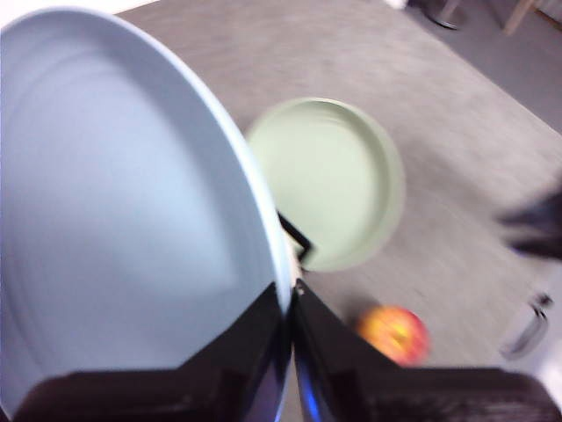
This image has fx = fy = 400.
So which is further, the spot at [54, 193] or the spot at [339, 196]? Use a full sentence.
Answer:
Of the spot at [54, 193] and the spot at [339, 196], the more remote from the camera is the spot at [339, 196].
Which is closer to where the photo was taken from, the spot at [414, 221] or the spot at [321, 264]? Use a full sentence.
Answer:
Looking at the spot at [414, 221] and the spot at [321, 264], what sits nearer the lens is the spot at [321, 264].
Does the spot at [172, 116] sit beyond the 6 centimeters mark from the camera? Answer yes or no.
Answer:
yes
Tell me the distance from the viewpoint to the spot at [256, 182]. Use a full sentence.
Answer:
The z-distance from the camera to the spot at [256, 182] is 11.4 centimeters.
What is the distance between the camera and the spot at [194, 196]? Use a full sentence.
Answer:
The distance from the camera to the spot at [194, 196] is 15.3 centimeters.
